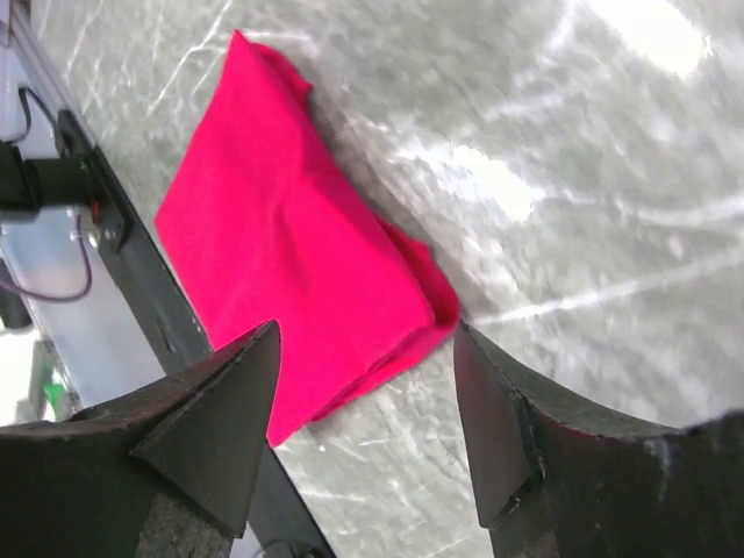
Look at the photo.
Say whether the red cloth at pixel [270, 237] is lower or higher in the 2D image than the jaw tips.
higher
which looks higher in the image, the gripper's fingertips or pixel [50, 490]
the gripper's fingertips
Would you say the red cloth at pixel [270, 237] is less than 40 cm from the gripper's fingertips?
yes
